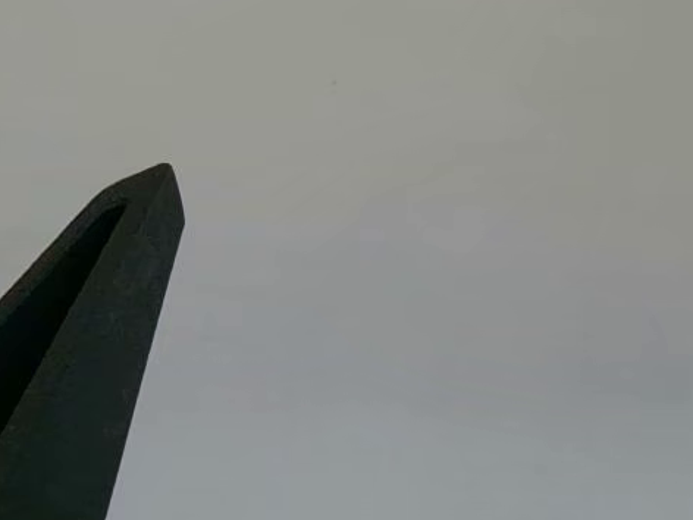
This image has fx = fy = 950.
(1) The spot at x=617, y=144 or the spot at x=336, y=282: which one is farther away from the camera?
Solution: The spot at x=617, y=144.
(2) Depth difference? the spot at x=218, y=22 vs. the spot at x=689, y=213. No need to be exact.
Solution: 16 centimeters.
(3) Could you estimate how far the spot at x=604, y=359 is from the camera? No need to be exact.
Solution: 35 centimeters.
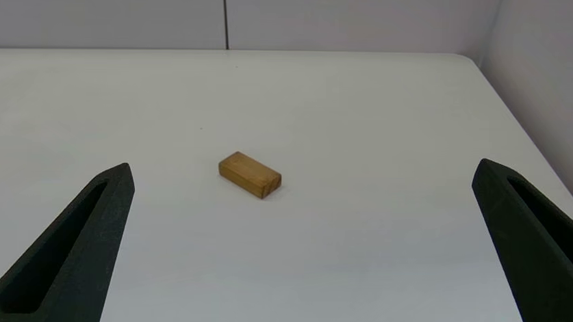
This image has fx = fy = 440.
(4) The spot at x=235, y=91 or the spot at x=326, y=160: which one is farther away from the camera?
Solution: The spot at x=235, y=91.
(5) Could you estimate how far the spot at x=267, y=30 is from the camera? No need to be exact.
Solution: 65 centimeters.
